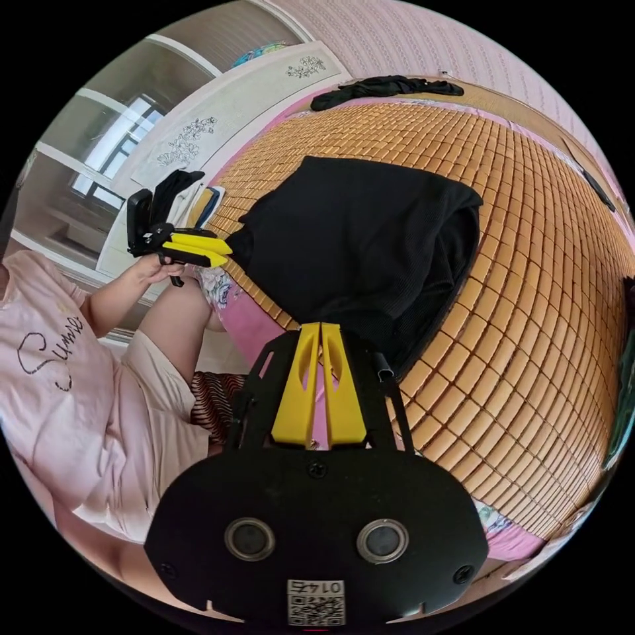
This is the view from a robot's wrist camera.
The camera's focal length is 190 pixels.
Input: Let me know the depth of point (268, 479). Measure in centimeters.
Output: 4.0 cm
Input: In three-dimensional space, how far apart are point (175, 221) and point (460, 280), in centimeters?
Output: 70.1 cm
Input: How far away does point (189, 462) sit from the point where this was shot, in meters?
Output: 0.210 m
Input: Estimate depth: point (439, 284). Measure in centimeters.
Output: 17.4 cm
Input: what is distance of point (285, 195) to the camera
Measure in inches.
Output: 12.5 in
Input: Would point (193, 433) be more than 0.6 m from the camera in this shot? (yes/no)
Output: no
